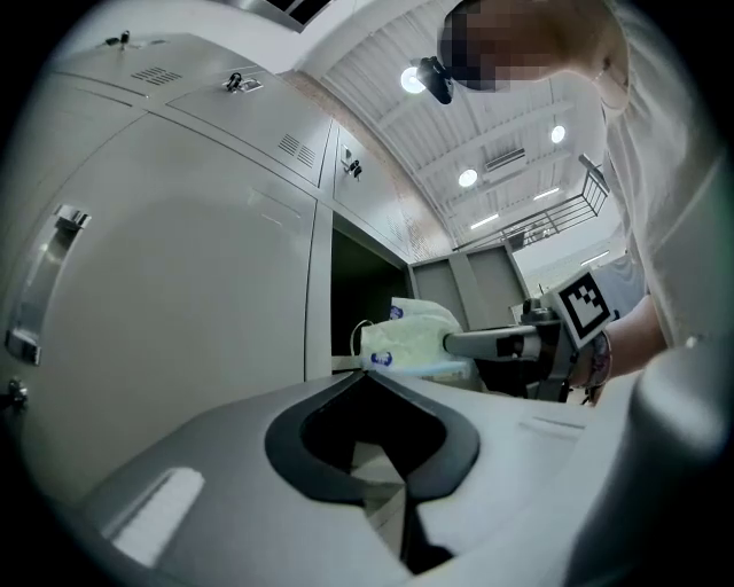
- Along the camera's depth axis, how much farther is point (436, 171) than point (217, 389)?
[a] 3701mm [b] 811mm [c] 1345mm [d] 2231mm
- a
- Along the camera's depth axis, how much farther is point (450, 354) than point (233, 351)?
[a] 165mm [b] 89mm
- b
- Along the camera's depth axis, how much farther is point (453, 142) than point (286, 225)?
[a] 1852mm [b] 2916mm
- b
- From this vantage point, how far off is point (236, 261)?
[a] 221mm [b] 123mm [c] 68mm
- b
